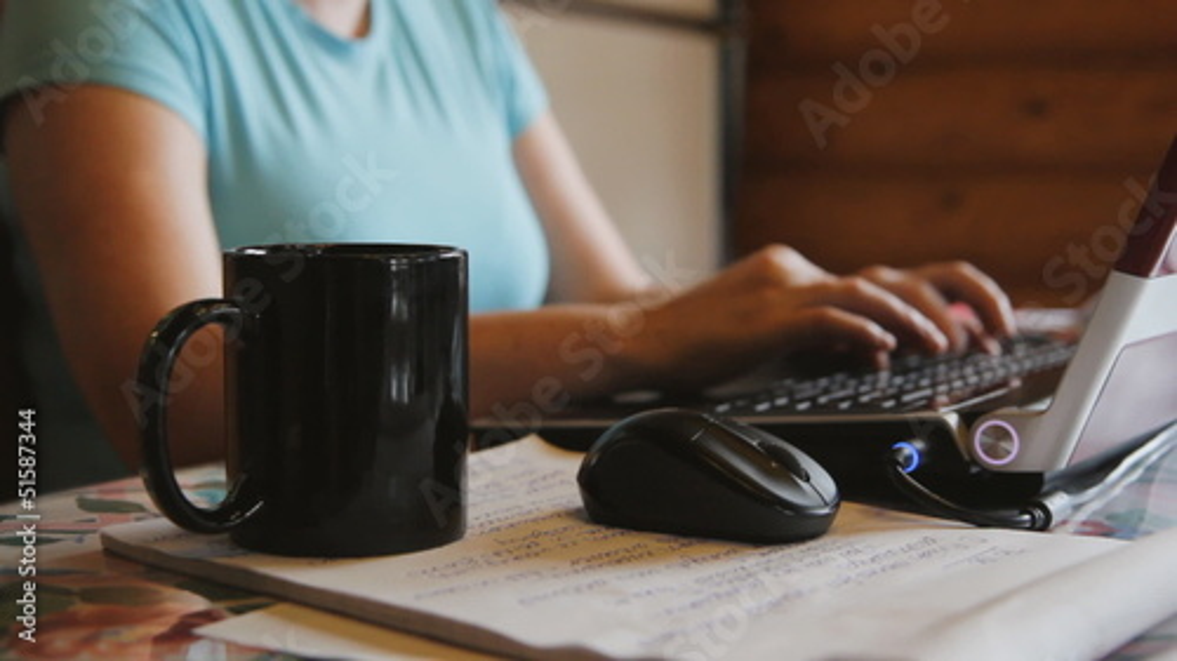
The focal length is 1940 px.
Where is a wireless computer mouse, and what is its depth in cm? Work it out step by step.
Position in the image: (705, 481)
Opposite edges: (582, 464), (839, 499)
Size in the image = √((839 − 582)² + (499 − 464)²) = 259 px
Physical size ≈ 8.5 cm
Depth = focal length × physical size / size in the image = 1940 × 8.5 / 259 = 63.7 cm
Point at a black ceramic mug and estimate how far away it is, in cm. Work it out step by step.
Position in the image: (328, 398)
Opposite edges: (267, 551), (389, 245)
Size in the image = √((389 − 267)² + (551 − 245)²) = 329 px
Physical size ≈ 10.5 cm
Depth = focal length × physical size / size in the image = 1940 × 10.5 / 329 = 61.9 cm
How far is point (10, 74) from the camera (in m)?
0.907
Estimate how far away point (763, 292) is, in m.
0.880
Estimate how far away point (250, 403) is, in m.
0.626
